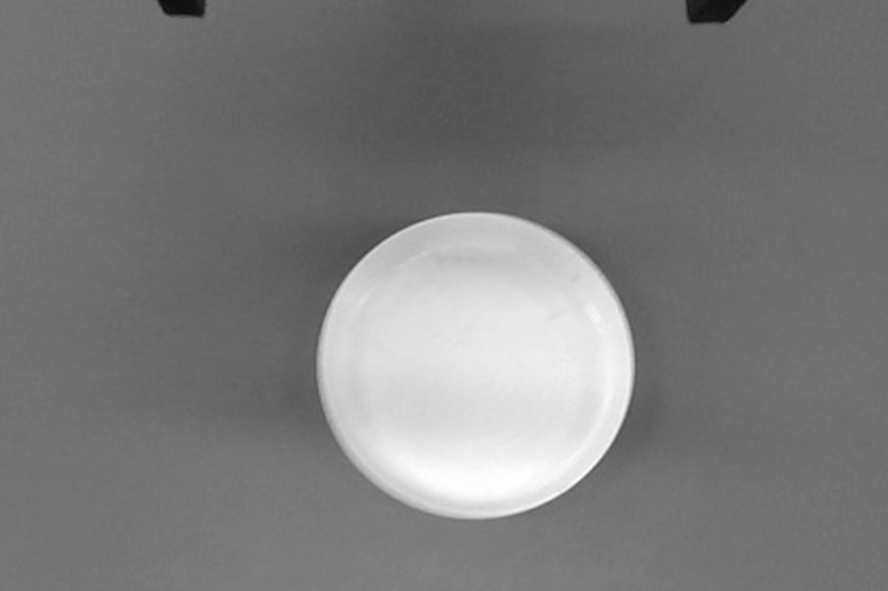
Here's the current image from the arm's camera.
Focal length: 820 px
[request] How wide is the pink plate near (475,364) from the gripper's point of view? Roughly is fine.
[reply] Approximately 187 millimetres
